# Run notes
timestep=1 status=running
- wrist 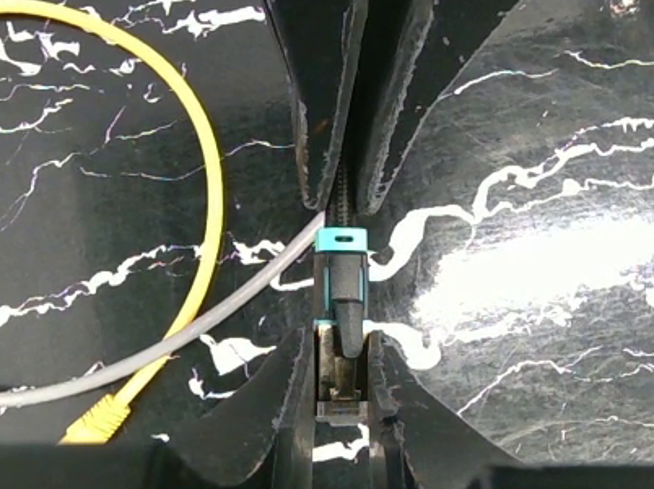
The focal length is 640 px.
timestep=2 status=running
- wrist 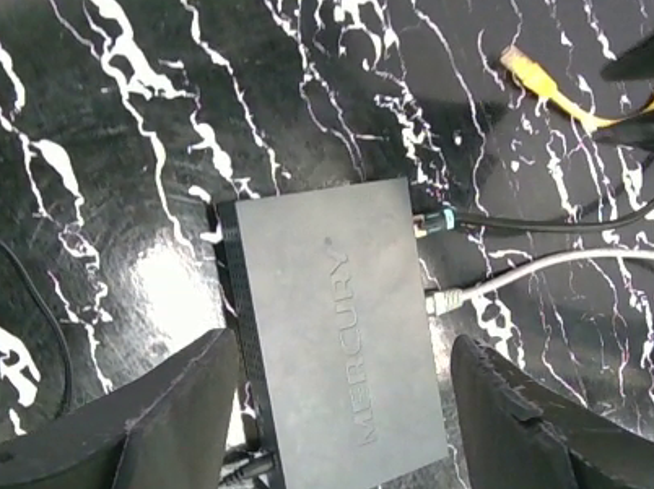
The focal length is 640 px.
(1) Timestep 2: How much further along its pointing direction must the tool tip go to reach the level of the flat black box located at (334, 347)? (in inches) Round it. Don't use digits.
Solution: four inches
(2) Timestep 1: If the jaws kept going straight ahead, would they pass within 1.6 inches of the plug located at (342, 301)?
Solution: yes
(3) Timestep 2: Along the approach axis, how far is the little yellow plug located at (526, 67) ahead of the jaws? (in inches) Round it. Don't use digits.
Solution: eleven inches
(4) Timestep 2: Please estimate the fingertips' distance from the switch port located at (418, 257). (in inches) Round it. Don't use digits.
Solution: nine inches
